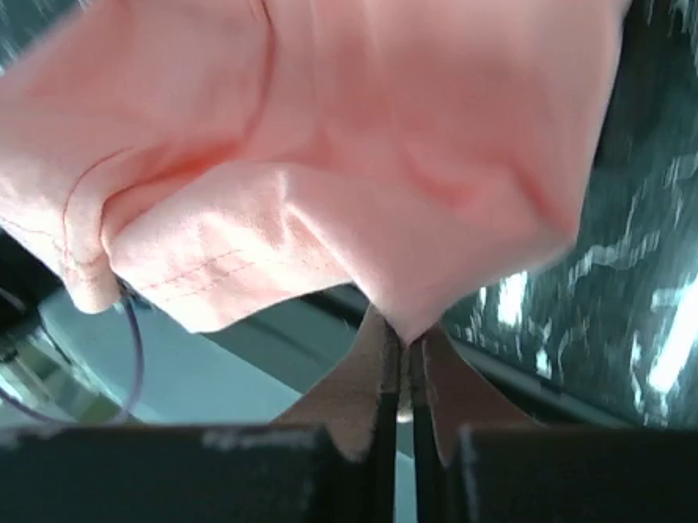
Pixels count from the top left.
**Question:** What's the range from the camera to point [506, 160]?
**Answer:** 7.1in

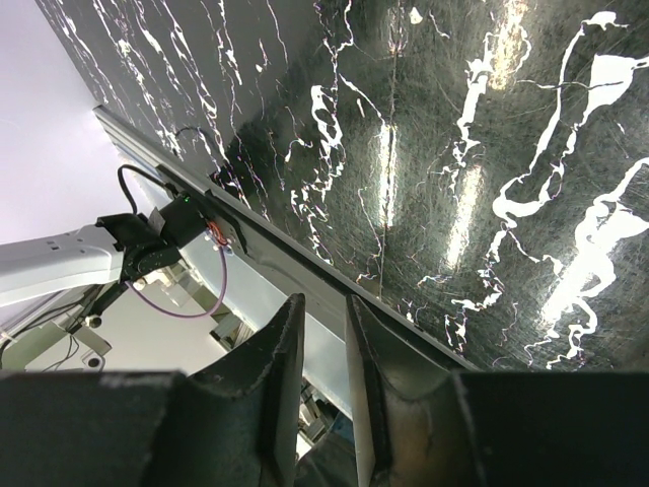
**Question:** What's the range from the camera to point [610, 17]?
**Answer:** 4.9in

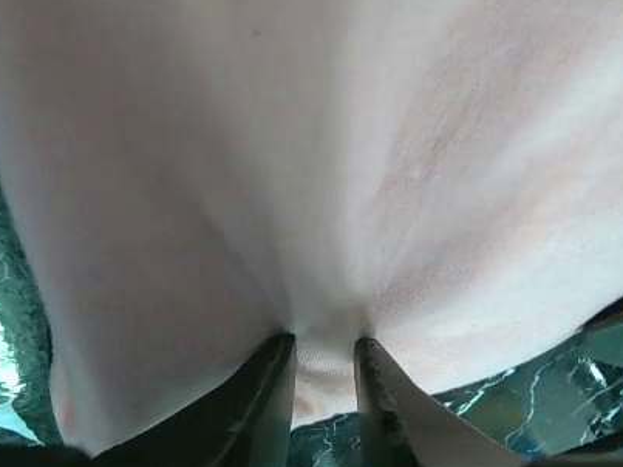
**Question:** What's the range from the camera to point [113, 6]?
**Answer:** 3.1in

